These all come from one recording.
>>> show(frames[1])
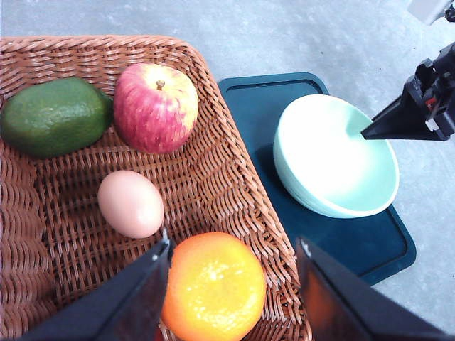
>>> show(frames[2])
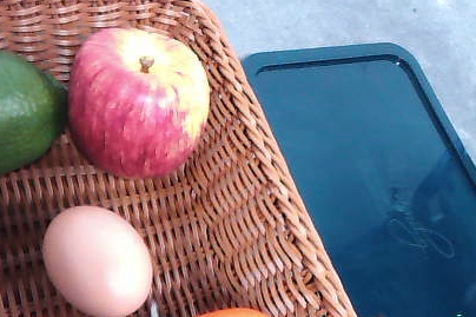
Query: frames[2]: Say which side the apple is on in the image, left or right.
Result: left
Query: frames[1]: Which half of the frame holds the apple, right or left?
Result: left
